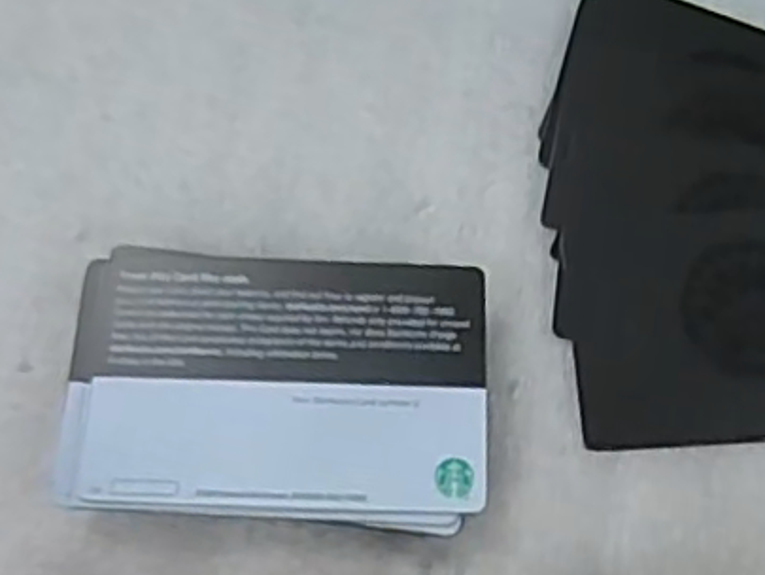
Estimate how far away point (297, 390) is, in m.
0.229
